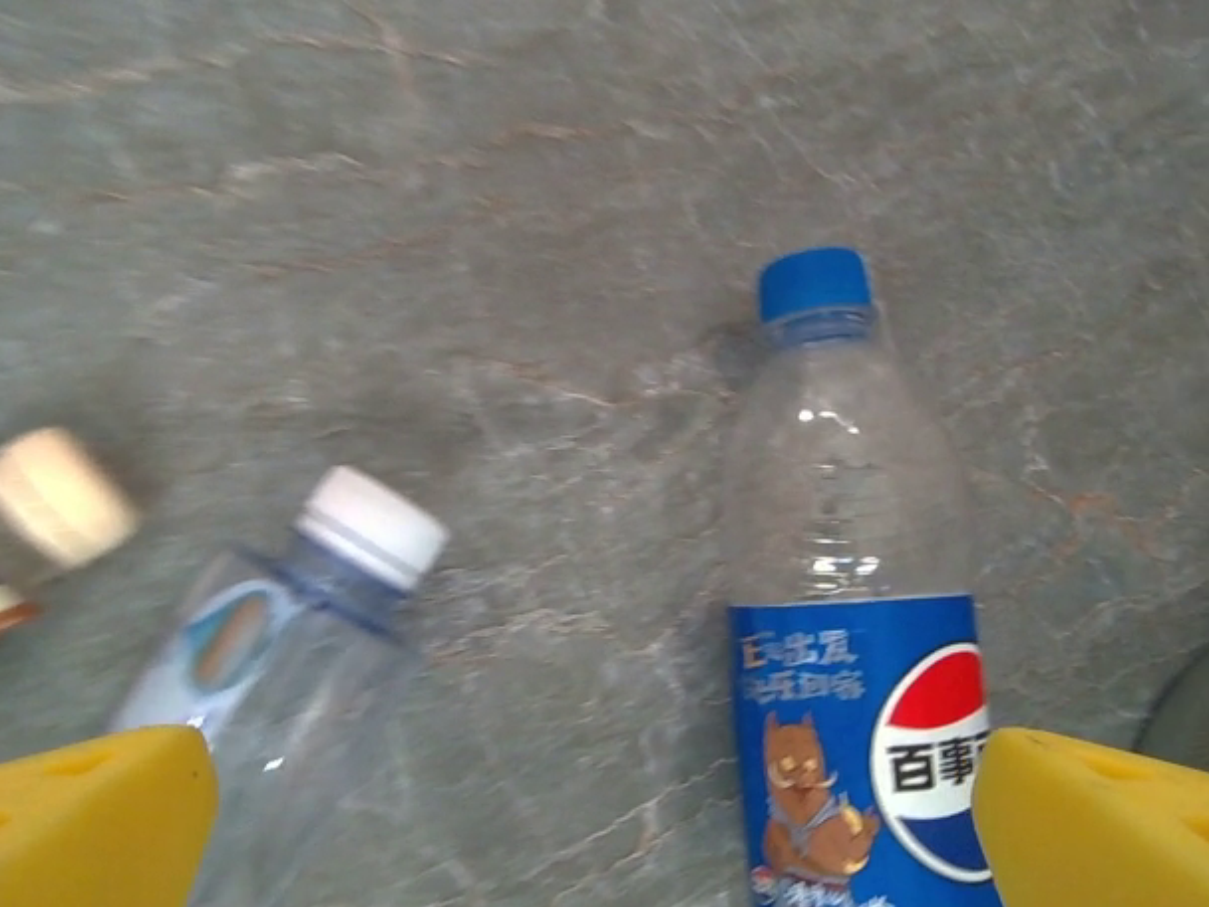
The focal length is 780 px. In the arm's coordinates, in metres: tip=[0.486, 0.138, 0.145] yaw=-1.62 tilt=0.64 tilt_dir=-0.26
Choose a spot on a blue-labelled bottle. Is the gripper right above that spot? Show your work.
Blue-labelled bottle: at (862, 679)
Going straight down, the gripper lands at: (523, 674)
Error right in the picture ≈ 0.075 m
Error up in the picture ≈ 0.003 m
Picture right, in the arm's axes = (cos(yaw), sin(yaw)) = (cos(-1.62), sin(-1.62)) = (-0.049, -0.999)
Picture up, in the arm's axes = (-sin(yaw), cos(yaw)) = (0.999, -0.049)
Move = error right × picture right + error up × picture up = 0.075 × (-0.049, -0.999) + 0.003 × (0.999, -0.049) = (-0.001, -0.075) m
Target = tip + move = (0.486, 0.138) + (-0.001, -0.075) = (0.485, 0.063) m
Length of the move = √((-0.001)² + (-0.075)²) = 0.075 m
Lined up (within 0.02 m)? 0.075 ≥ 0.02, so no
